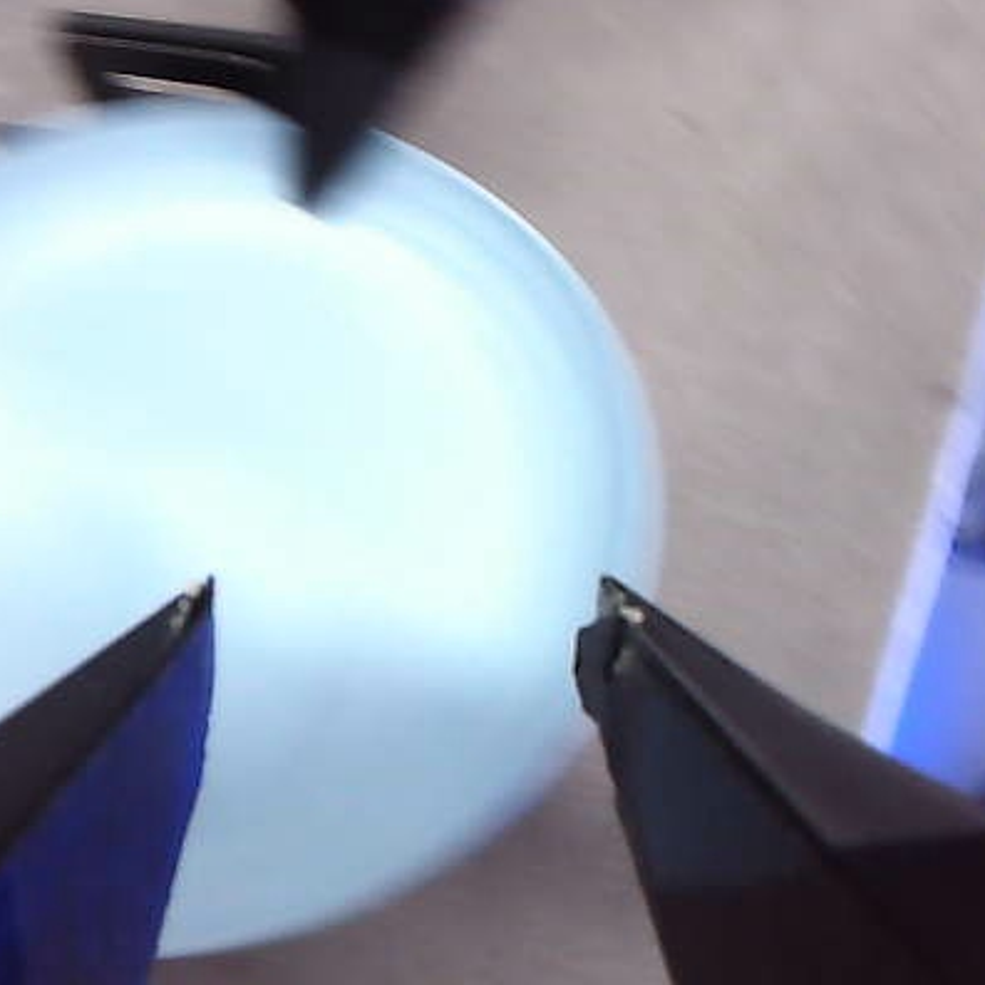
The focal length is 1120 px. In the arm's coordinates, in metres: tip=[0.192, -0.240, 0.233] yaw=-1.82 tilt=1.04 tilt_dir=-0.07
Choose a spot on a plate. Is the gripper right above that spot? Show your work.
Plate: pixel (78, 375)
Spot straight below the gripper: (643, 973)
Offset right in the image: about -0.110 m
Offset up in the image: about 0.119 m
Image right, in the arm's axes = (cos(yaw), sin(yaw)) = (cos(-1.82), sin(-1.82)) = (-0.247, -0.969)
Image up, in the arm's axes = (-sin(yaw), cos(yaw)) = (0.969, -0.247)
Move = offset right * image right + offset up * image up = -0.110 * (-0.247, -0.969) + 0.119 * (0.969, -0.247) = (0.142, 0.077) m
Target = tip + move = (0.192, -0.240) + (0.142, 0.077) = (0.334, -0.163) m
Length of the move = sqrt(0.142^2 + 0.077^2) = 0.162 m
Lined up (within 0.02 m)? 0.162 >= 0.02, so no
